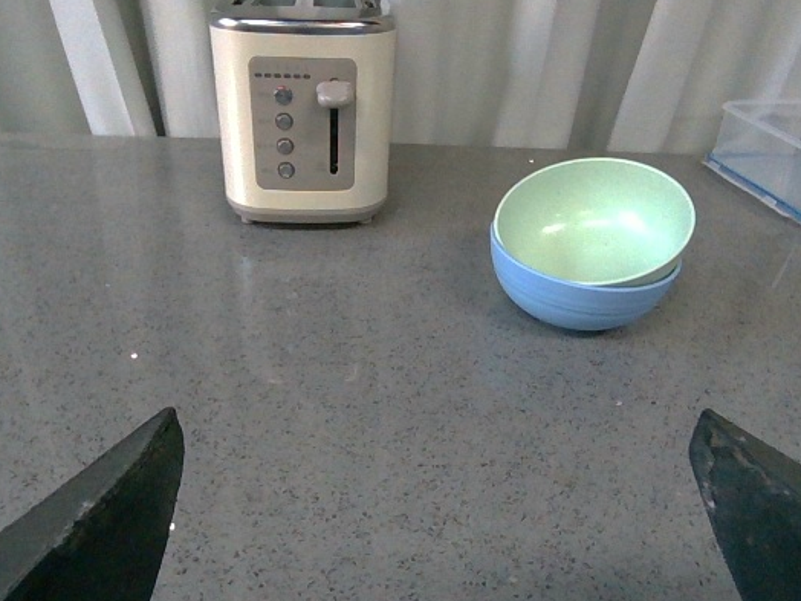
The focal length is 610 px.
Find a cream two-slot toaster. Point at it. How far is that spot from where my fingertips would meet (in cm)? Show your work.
Where the fingertips would meet: pixel (427, 431), depth ≈ 10.2 cm
Cream two-slot toaster: pixel (301, 106), depth ≈ 48.7 cm
Forward = object depth - fingertip depth = 48.7 - 10.2 = 38.5 cm
Right of the fingertips ≈ -6.7 cm
Down from the fingertips ≈ -17.8 cm
Straight-line distance = sqrt(forward^2 + right^2 + down^2) = sqrt(38.5^2 + (-6.7)^2 + (-17.8)^2) = 42.9 cm
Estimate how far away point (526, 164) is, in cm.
73.4
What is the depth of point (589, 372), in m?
0.40
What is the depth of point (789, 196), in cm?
63.5
